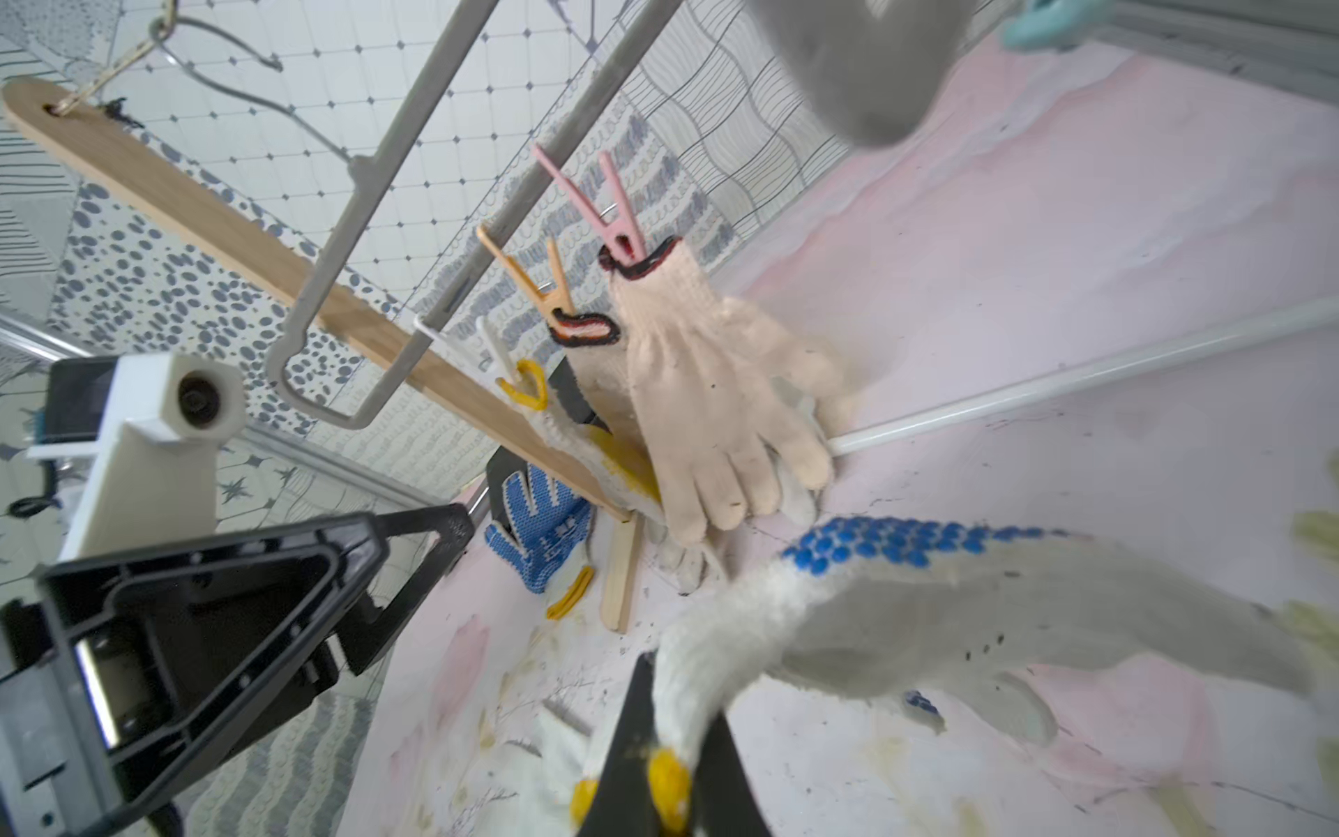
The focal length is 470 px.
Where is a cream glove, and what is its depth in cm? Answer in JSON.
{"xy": [708, 350], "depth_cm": 29.4}
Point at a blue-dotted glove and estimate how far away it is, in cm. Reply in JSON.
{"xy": [551, 515], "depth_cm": 54.2}
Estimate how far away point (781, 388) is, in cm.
31.9
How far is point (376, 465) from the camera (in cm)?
90.5
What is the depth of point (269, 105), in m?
0.512
